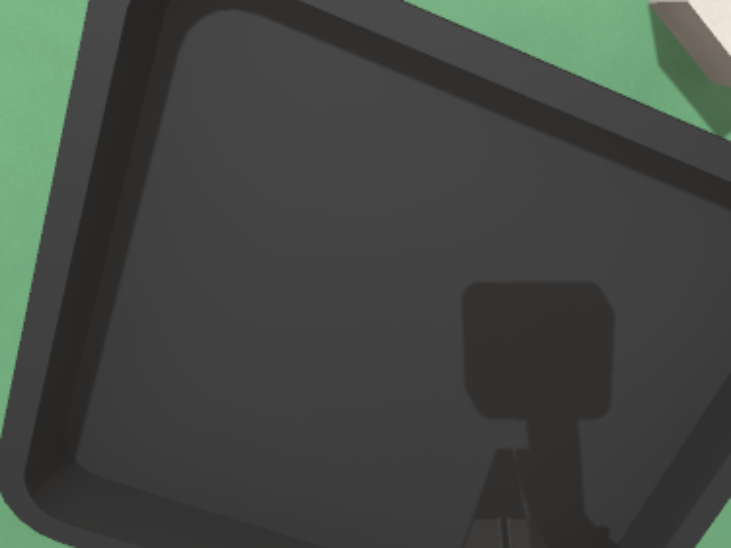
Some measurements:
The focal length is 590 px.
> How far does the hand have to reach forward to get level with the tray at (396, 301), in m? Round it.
0.07 meters
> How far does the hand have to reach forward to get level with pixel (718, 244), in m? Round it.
0.07 meters
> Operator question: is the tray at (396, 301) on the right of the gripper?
No
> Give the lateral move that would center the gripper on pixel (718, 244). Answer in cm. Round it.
6 centimeters right
